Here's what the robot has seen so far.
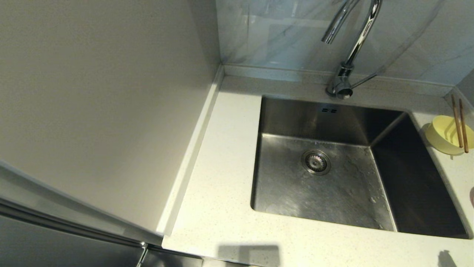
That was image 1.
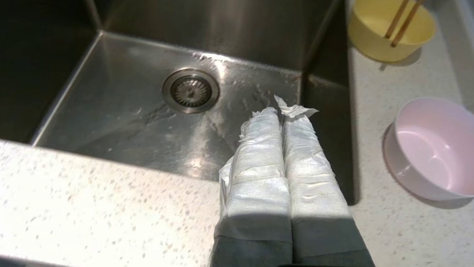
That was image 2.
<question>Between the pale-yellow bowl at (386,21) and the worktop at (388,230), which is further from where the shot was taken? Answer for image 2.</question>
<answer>The pale-yellow bowl is farther.</answer>
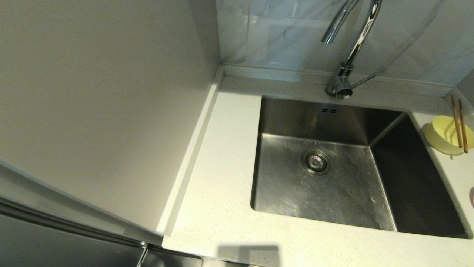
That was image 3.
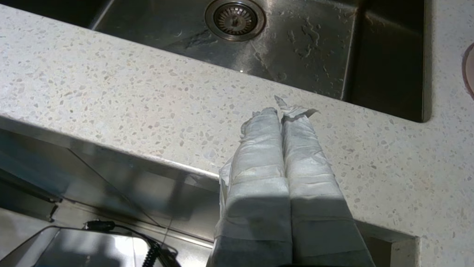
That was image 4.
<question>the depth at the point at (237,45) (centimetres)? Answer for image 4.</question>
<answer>About 56.3cm.</answer>
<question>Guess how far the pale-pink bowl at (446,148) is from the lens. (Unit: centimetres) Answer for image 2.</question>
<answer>Estimated at 34.5cm.</answer>
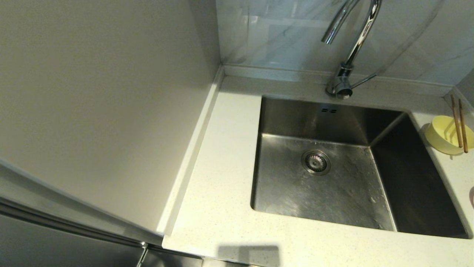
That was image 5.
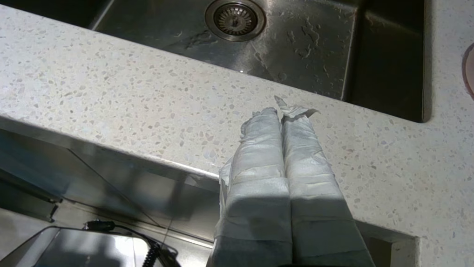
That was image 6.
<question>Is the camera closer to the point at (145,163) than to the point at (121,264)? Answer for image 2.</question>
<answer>No.</answer>
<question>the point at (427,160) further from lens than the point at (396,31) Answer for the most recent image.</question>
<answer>No.</answer>
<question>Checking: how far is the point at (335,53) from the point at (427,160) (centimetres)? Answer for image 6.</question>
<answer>I get 37.6cm.</answer>
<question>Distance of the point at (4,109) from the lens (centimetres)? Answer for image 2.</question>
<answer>47.5cm or so.</answer>
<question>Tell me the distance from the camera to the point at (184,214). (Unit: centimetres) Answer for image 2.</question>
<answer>Depth: 27.6cm.</answer>
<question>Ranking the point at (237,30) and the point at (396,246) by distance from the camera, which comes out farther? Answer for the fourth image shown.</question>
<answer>The point at (237,30) is deeper.</answer>
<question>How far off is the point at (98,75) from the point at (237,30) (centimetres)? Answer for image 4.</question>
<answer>Just about 37.8cm.</answer>
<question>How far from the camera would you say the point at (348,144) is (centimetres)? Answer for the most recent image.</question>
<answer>Estimated at 23.7cm.</answer>
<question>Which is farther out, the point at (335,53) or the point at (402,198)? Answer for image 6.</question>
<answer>The point at (335,53), by depth.</answer>
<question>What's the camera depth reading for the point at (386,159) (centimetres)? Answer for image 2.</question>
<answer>It's 33.0cm away.</answer>
